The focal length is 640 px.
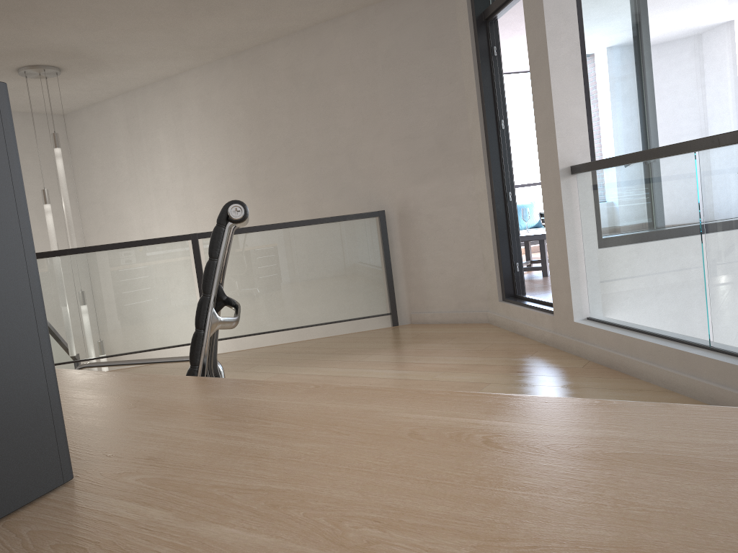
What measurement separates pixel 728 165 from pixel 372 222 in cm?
324

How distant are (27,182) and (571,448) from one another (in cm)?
833

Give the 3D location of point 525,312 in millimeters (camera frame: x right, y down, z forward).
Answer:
(1079, 245, 4398)

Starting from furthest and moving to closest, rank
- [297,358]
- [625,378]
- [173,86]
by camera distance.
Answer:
1. [173,86]
2. [297,358]
3. [625,378]

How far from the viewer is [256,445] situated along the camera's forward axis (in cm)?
56

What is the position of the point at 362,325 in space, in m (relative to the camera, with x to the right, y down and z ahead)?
(-0.06, 0.44, 5.84)

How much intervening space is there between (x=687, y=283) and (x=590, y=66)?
5.34 ft

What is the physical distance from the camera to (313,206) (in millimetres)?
5958

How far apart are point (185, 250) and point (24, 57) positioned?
2.30 meters

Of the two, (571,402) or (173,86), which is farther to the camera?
(173,86)

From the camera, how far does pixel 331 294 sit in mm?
5410

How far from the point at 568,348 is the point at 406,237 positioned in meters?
1.99

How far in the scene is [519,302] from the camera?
4.56 m

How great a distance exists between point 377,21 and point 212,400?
5100 millimetres

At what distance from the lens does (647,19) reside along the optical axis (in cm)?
388

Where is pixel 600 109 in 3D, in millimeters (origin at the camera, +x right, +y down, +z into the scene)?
(1401, -1013, 3865)

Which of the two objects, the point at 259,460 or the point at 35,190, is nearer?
the point at 259,460

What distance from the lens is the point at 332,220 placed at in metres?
5.35

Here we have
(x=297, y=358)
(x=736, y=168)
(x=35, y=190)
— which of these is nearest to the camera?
(x=736, y=168)

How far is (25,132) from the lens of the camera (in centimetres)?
757

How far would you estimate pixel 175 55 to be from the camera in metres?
6.05

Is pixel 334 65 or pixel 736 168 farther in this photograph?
pixel 334 65

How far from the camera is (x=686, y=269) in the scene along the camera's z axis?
9.33ft
